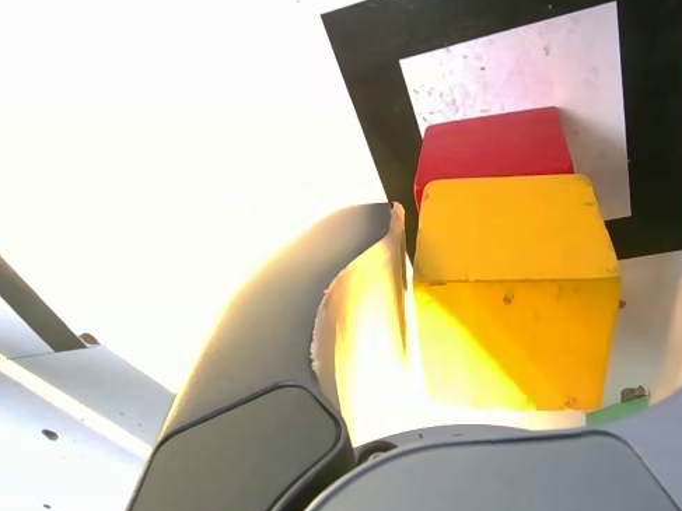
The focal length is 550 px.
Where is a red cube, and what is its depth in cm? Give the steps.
Position in the image: (493, 150)
Edges: (417, 166), (564, 135)
Apparent size = sqrt((564 - 417)^2 + (166 - 135)^2) = 150 px
True size: about 4.1 cm
Distance = focal length * true size / apparent size = 550 * 4.1 / 150 = 15.0 cm
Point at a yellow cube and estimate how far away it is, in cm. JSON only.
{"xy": [514, 289], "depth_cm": 10.8}
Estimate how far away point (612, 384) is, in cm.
23.5
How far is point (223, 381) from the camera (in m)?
0.075
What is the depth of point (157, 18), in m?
0.161
